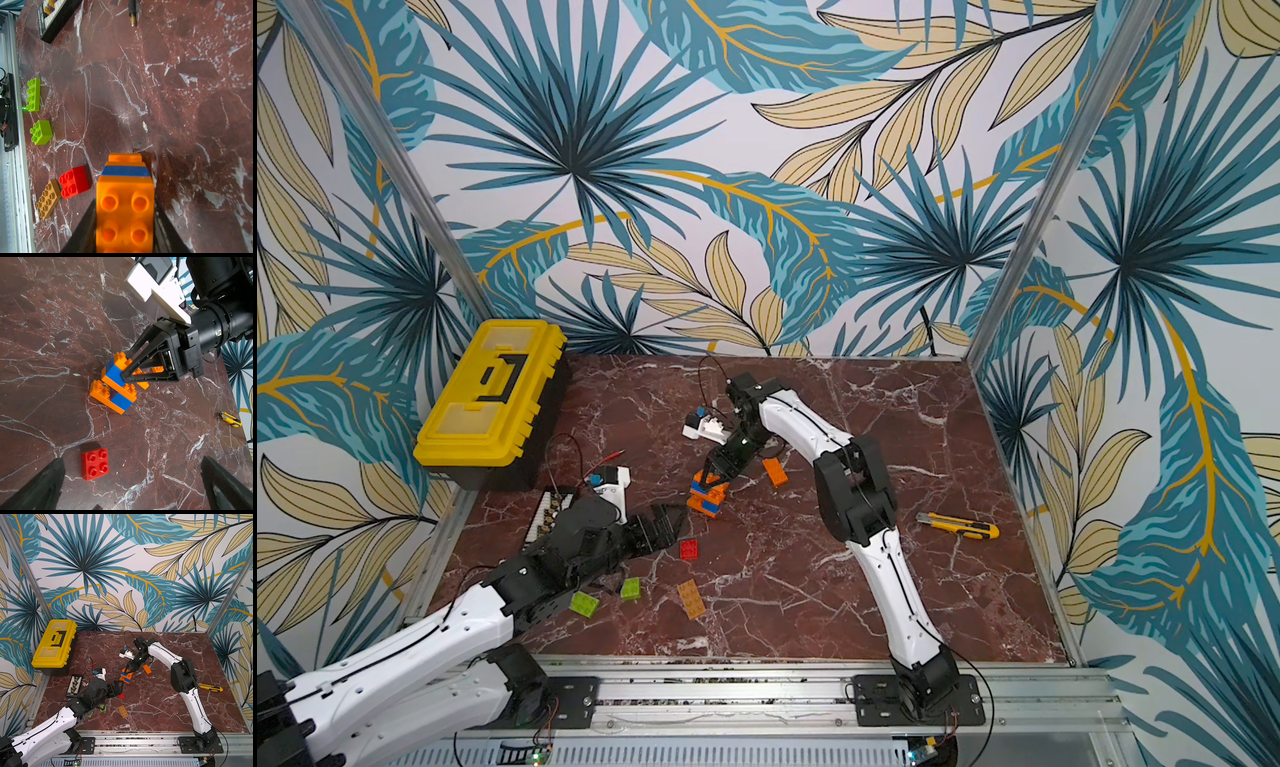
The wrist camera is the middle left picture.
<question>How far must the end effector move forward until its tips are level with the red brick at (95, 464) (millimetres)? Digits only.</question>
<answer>62</answer>
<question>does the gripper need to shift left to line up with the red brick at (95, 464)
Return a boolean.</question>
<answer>true</answer>
